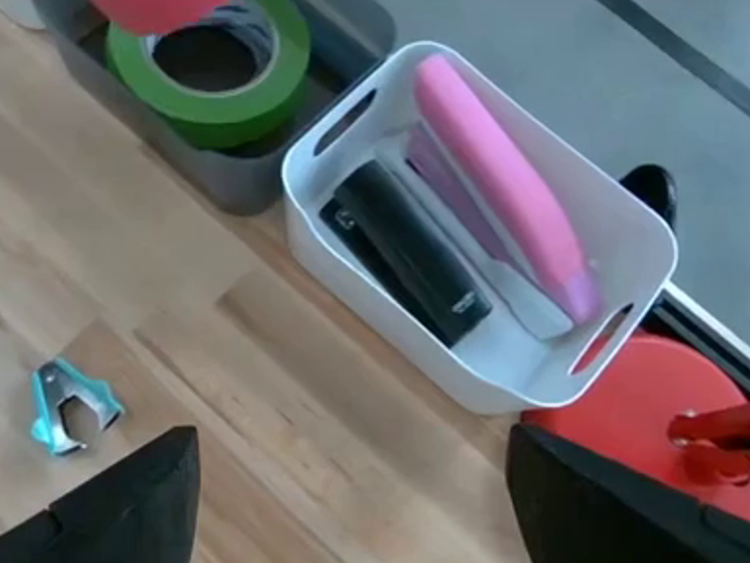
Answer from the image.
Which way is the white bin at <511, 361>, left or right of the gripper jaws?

Right.

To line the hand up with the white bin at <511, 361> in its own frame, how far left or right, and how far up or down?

Right by 0.119 metres and down by 0.094 metres.

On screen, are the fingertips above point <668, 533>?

Yes.

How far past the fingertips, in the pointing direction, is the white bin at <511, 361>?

0.270 metres.

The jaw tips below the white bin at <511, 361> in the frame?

Yes.

